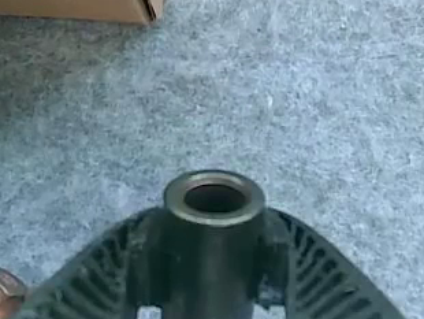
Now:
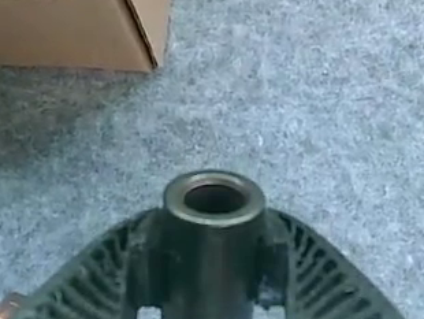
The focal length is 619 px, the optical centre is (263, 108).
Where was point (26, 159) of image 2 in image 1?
[8, 118]
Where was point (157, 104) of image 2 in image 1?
[155, 60]
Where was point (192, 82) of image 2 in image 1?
[194, 36]
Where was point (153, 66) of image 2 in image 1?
[151, 17]
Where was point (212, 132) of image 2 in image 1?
[216, 91]
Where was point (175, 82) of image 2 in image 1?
[176, 36]
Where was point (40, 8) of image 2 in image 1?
out of view
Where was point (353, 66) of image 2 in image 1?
[374, 20]
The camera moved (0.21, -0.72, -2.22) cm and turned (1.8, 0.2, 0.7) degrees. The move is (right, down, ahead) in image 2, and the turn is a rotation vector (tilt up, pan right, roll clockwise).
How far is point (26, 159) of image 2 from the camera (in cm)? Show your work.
In image 1: (8, 118)
Lens distortion: small
Corrected for the turn = (8, 118) rotated by (-1.8, -0.2, -0.7) degrees = (5, 141)
Disparity in x = 5 - 26 = -21 px
Pixels from centre = 5 - 263 = -258 px
Depth = (focal length * move right - pixels from centre * move ahead) / disparity = (619 * 0.21 - (-258) * (-2.22)) / (-21) = (129.99 - 572.76) / (-21) = -442.77 / (-21) = 21.1 cm
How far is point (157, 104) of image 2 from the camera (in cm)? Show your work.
In image 1: (155, 60)
Lens distortion: small
Corrected for the turn = (155, 60) rotated by (-1.8, -0.2, -0.7) degrees = (153, 81)
Disparity in y = 81 - 104 = -23 px
Pixels from centre = 81 - 108 = -27 px
Depth = (focal length * move down - pixels from centre * move ahead) / disparity = (619 * (-0.72) - (-27) * (-2.22)) / (-23) = (-445.68 - 59.94) / (-23) = -505.62 / (-23) = 22.0 cm
